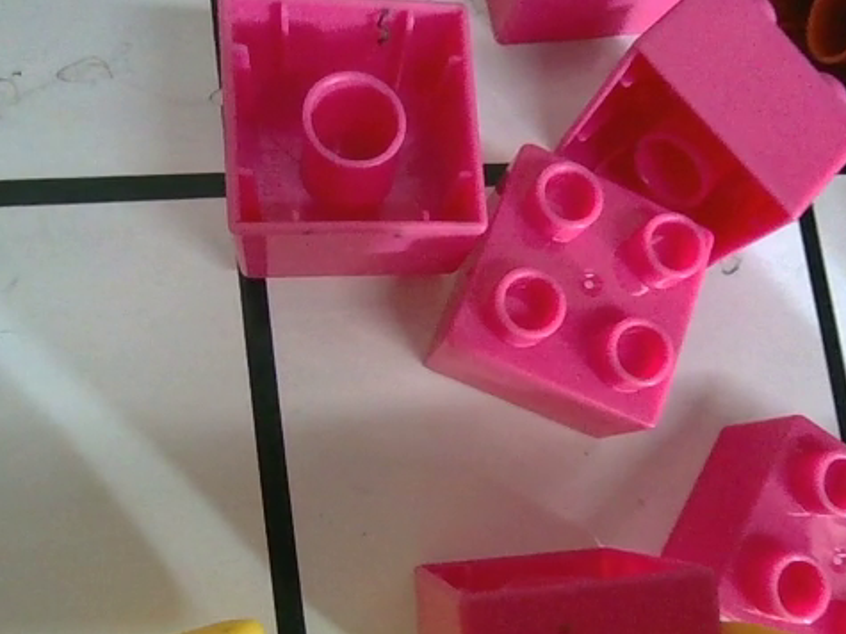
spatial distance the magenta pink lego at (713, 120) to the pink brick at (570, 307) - 3 cm
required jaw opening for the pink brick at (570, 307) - 3 cm
